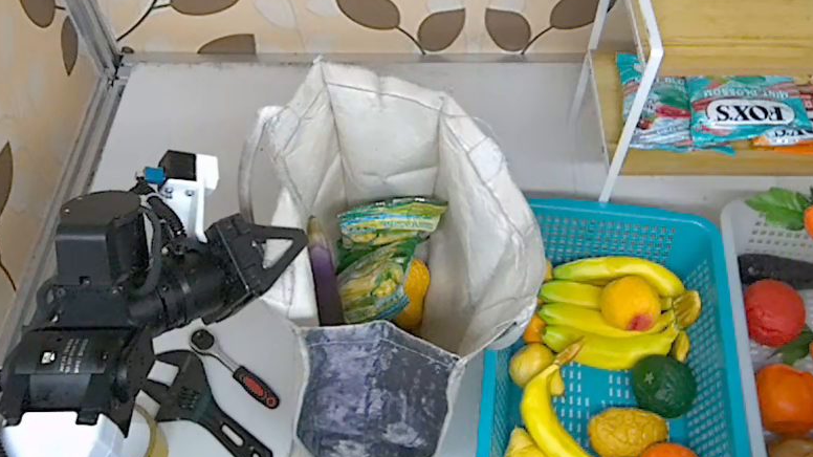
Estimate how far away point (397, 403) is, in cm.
70.9
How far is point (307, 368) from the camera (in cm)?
64.3
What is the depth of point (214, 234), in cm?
63.0
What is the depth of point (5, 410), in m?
0.488
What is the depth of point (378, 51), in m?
1.242
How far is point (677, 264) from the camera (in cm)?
93.6
